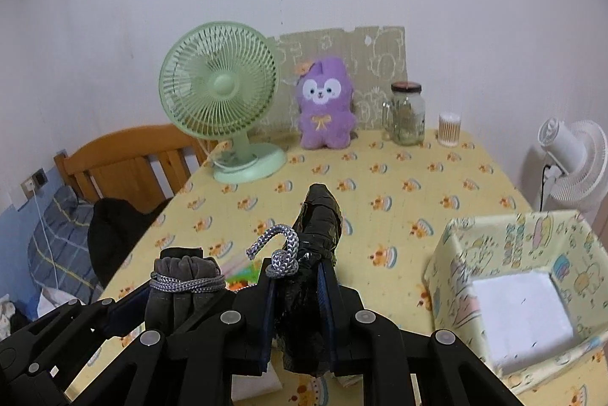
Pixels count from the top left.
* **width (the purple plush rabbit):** 12.2 centimeters
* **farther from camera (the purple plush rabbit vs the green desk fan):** The purple plush rabbit
